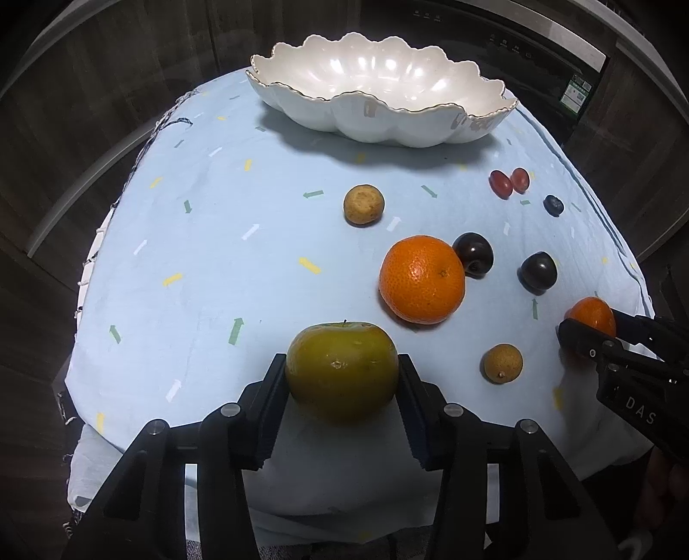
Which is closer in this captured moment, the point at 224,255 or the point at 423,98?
the point at 224,255

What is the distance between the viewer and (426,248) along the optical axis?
125mm

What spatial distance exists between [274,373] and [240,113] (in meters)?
0.294

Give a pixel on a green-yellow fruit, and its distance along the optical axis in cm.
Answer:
(342, 371), 9.2 cm

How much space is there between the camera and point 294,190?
18.7cm

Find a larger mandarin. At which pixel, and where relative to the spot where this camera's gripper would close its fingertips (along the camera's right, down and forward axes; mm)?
(422, 280), offset (38, -41, -11)

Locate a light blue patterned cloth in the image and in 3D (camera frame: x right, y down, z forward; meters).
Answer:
(215, 259), at (-0.082, -0.024, 0.160)

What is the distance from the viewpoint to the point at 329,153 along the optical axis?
0.677 ft

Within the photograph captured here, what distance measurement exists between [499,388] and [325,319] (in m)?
0.110

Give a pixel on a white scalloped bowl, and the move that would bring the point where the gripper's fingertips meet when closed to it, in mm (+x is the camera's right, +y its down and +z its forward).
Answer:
(431, 125), offset (65, -157, 25)

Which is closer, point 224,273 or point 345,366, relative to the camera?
point 345,366

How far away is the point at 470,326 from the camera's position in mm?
145

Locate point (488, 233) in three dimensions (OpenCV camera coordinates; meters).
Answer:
(0.112, -0.047, 0.176)

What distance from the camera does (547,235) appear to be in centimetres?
17.9

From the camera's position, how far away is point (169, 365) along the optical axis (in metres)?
0.130

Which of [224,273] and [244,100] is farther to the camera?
[244,100]

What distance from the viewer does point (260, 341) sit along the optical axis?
13.9cm

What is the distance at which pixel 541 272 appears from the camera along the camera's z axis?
0.141 meters

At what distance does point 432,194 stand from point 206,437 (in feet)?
0.679

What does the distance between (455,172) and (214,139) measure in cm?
23.8

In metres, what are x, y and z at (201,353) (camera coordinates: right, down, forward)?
(-0.079, 0.033, 0.134)
